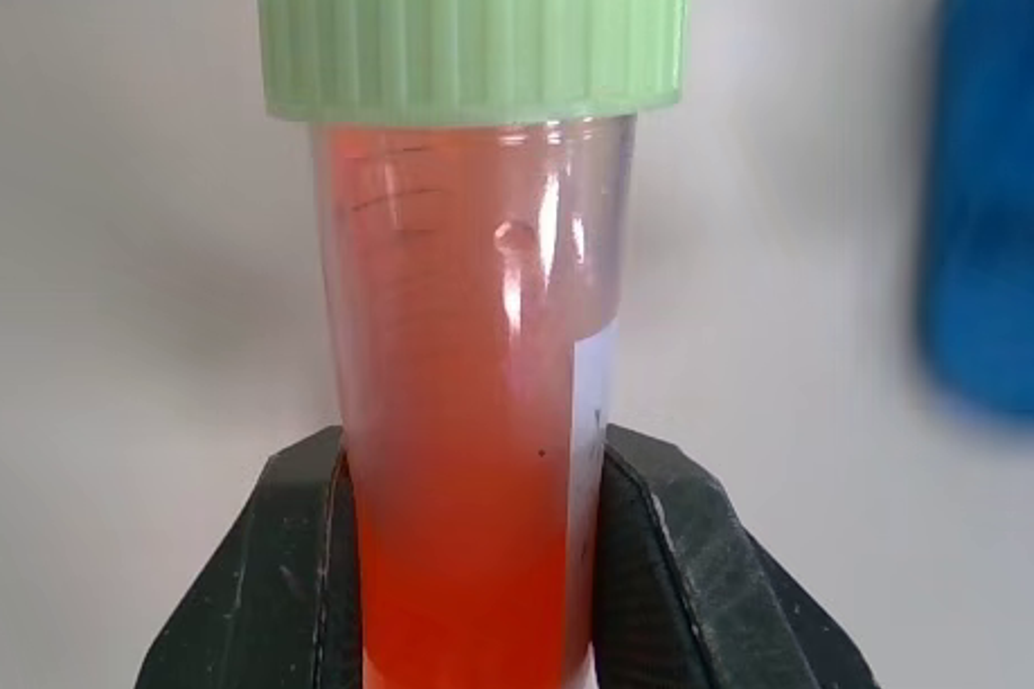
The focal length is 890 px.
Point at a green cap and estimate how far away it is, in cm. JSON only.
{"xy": [458, 30], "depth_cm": 6.2}
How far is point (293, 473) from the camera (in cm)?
8.2
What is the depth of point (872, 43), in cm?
12.5
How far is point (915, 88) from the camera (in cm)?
12.6
